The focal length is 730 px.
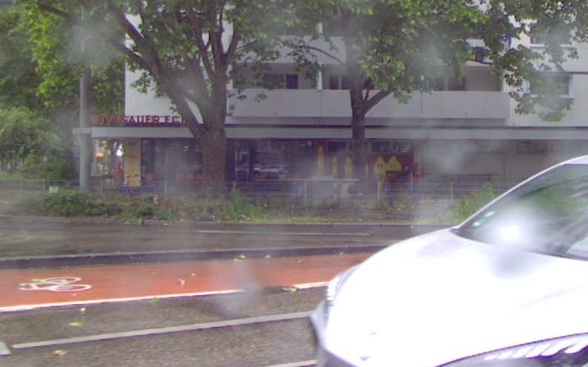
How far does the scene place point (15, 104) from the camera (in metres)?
37.9

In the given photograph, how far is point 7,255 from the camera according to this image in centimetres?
1011

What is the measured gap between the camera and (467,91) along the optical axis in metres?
39.2

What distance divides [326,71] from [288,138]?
6.22 m

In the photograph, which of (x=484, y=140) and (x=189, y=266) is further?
(x=484, y=140)

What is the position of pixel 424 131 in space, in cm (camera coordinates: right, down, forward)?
(680, -265, 3762)

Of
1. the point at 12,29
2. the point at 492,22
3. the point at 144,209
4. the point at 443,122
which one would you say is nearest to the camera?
the point at 144,209

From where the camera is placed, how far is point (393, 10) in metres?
21.9

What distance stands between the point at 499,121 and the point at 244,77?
14333 mm

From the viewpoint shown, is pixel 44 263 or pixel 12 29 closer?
pixel 44 263

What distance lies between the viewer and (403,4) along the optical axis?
73.0 ft

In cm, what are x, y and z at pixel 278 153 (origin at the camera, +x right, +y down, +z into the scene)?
(-94, -178, 4521)

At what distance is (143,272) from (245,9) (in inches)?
423

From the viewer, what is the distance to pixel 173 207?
20157 mm

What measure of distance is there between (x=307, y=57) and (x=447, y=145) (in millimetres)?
11375

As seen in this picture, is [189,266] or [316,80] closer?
[189,266]

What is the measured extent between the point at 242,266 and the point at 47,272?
2.60m

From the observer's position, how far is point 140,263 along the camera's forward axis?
412 inches

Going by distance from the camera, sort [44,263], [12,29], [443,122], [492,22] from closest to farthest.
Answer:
[44,263], [492,22], [443,122], [12,29]

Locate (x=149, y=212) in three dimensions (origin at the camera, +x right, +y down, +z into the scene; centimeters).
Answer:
(-394, 74, 2021)

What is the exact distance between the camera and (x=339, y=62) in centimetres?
3956

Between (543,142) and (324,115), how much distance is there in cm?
1245

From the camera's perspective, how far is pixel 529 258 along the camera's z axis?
3.30 metres
